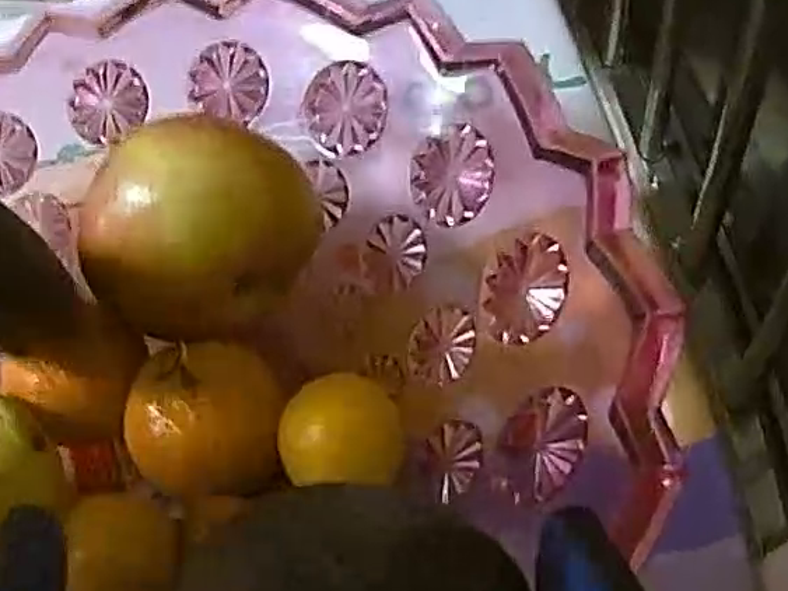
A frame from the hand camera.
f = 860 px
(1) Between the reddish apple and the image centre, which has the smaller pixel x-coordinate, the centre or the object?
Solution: the object
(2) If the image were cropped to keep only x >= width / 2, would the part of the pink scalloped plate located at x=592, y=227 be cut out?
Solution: no
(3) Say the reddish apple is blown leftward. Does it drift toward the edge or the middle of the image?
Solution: the edge
